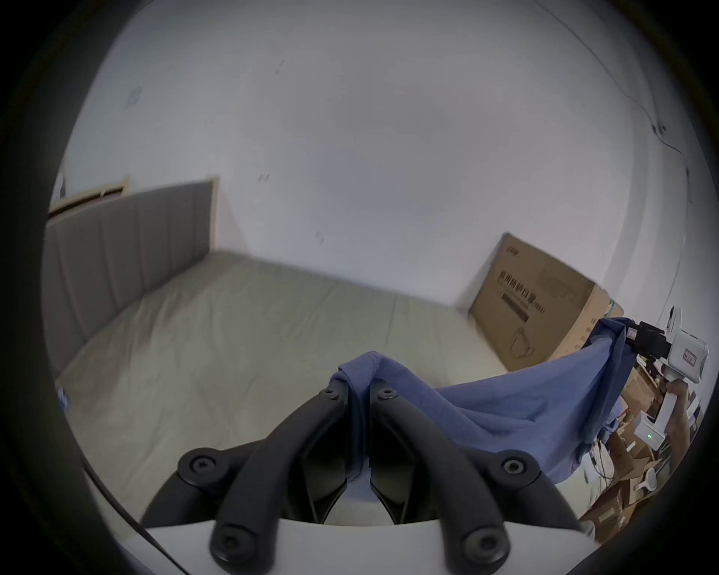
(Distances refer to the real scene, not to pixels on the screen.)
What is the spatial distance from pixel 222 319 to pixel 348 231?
2.145 ft

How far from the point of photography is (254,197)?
87.7 centimetres

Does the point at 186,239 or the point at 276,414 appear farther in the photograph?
the point at 186,239

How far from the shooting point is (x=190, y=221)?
0.71 meters

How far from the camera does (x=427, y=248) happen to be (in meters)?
1.00

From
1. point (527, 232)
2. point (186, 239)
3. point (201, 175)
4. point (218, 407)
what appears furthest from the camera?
point (527, 232)

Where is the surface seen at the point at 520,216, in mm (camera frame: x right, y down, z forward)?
(876, -393, 898)

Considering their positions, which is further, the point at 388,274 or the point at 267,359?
the point at 388,274

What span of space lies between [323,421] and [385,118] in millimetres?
1032

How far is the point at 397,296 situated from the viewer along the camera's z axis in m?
1.05

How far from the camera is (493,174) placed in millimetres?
813

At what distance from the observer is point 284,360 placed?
20.56 inches

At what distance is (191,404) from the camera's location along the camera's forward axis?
315mm

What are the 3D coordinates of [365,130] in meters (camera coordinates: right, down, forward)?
(0.022, -0.682, 0.753)

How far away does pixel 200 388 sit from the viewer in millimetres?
357

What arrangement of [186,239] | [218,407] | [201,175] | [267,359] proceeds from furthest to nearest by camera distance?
1. [201,175]
2. [186,239]
3. [267,359]
4. [218,407]

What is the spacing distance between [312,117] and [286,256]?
2.237 feet

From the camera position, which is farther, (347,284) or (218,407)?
(347,284)

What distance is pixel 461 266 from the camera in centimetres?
104.4

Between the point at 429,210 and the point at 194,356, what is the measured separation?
1049 mm

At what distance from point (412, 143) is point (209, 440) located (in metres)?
1.18

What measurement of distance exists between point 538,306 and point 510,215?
1.729 ft

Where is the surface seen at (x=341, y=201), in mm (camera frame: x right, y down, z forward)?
(-83, -391, 903)
